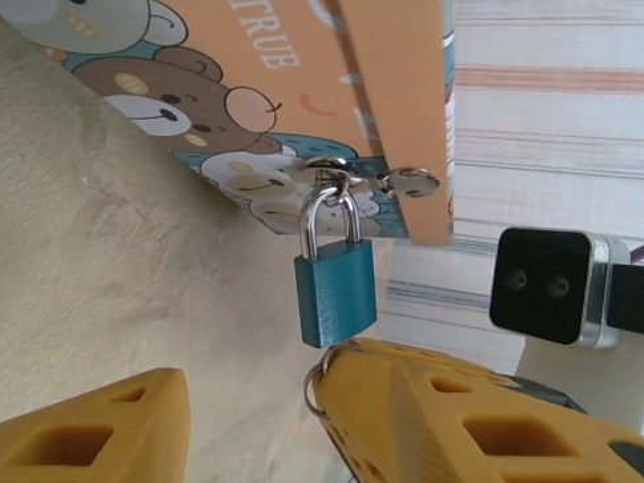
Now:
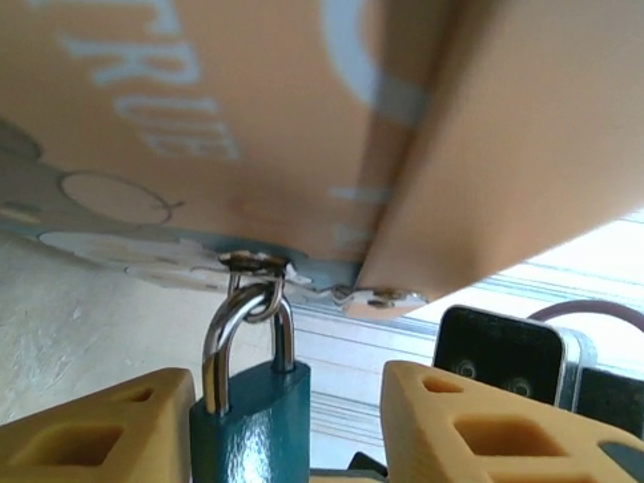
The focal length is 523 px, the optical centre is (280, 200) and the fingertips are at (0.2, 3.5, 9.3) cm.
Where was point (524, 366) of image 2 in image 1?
[563, 267]
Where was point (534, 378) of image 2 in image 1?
[570, 275]
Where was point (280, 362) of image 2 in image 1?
[350, 237]
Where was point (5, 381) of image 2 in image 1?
[183, 267]
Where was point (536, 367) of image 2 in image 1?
[572, 266]
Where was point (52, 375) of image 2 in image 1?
[208, 275]
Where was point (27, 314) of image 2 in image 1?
[193, 226]
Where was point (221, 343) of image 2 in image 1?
[310, 219]
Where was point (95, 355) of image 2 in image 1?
[232, 272]
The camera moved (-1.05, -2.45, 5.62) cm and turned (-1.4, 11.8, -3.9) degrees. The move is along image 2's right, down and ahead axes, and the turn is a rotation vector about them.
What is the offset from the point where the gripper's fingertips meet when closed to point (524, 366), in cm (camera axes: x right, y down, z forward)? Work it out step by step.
In image 1: (563, 267)
Lens distortion: small
Without the rotation = (563, 267) rotated by (1.4, -11.8, 3.9) degrees = (431, 263)
Disparity in y = 263 − 366 = -103 px
Pixels from centre = 263 − 200 = 63 px
Depth = (focal length × move down − pixels from centre × move ahead) ÷ disparity = (523 × (-2.45) − 63 × 5.62) ÷ (-103) = (-1281.35 − 354.06) ÷ (-103) = -1635.41 ÷ (-103) = 15.9 cm
Right of the camera ≈ 7.5 cm
Down from the camera ≈ 5.1 cm
From the fingertips = (right, down, depth) − fingertips = (7.5, 5.1, 15.9) − (0.2, 3.5, 9.3) = (7.3, 1.6, 6.6) cm
Is that point where the fingertips would close? no
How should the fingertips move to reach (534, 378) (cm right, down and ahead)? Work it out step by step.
In image 1: (570, 275)
Lens distortion: small
Without the rotation = (570, 275) rotated by (1.4, -11.8, 3.9) degrees = (437, 271)
Disparity in y = 271 − 378 = -107 px
Pixels from centre = 271 − 200 = 71 px
Depth = (focal length × move down − pixels from centre × move ahead) ÷ disparity = (523 × (-2.45) − 71 × 5.62) ÷ (-107) = (-1281.35 − 399.02) ÷ (-107) = -1680.37 ÷ (-107) = 15.7 cm
Right of the camera = (x − centre x) × depth ÷ focal length = (534 − 280) × 15.7 ÷ 523 = 7.6 cm
Down from the camera = (y − centre y) × depth ÷ focal length = (378 − 200) × 15.7 ÷ 523 = 5.3 cm
From the fingertips = (right, down, depth) − fingertips = (7.6, 5.3, 15.7) − (0.2, 3.5, 9.3) = (7.4, 1.8, 6.4) cm
Is that point where the fingertips would close? no
